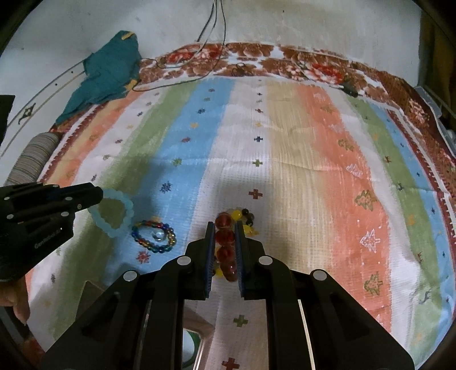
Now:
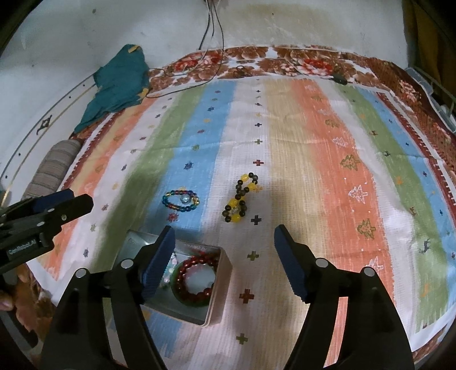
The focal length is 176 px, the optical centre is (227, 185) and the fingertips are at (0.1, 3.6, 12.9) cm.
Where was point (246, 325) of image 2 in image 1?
out of view
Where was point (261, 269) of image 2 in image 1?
[249, 340]
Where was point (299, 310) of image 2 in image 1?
out of view
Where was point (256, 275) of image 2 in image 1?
[243, 344]
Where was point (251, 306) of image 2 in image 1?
out of view
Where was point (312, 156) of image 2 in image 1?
[323, 189]
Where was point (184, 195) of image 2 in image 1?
[158, 229]
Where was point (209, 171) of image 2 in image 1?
[191, 199]
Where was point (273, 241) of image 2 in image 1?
[265, 307]
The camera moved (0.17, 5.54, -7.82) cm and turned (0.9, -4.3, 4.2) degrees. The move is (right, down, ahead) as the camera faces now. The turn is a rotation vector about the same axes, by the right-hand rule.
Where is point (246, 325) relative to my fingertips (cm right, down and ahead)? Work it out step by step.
Match in image 1: out of view, so can't triangulate
Depth by eye ≈ 16.1 cm
Right of the camera ≈ 2.2 cm
Down from the camera ≈ 16.9 cm
From the fingertips = (right, down, depth) − fingertips = (2.2, 16.9, 16.1) − (0.1, 3.6, 12.9) = (2.1, 13.3, 3.2) cm
If I closed now, would that point be between the fingertips? no
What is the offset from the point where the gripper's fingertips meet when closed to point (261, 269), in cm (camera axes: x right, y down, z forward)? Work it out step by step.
Match in image 1: (249, 340)
Lens distortion: too large to triangulate
Depth by eye ≈ 21.0 cm
Right of the camera ≈ 4.5 cm
Down from the camera ≈ 11.1 cm
From the fingertips = (right, down, depth) − fingertips = (4.5, 11.1, 21.0) − (0.1, 3.6, 12.9) = (4.4, 7.5, 8.1) cm
If I closed now, would that point be between the fingertips? no
